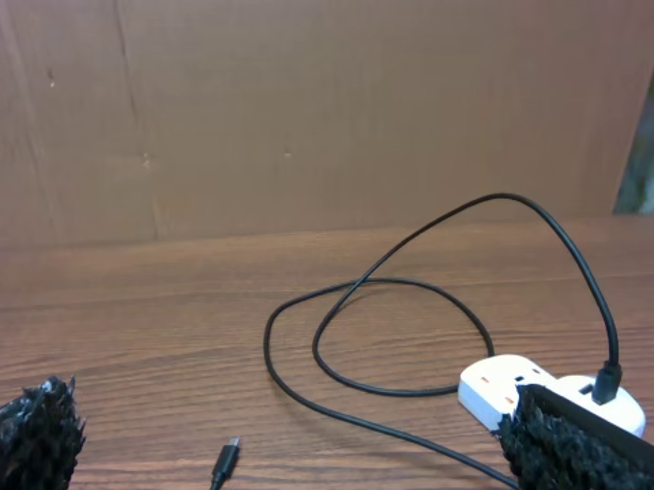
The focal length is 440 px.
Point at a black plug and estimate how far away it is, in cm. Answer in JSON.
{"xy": [609, 374], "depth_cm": 25.1}
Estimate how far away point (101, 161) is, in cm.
60.5
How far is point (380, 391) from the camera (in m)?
0.352
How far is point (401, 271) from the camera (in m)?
0.528
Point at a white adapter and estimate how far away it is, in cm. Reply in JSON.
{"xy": [491, 379], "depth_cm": 32.5}
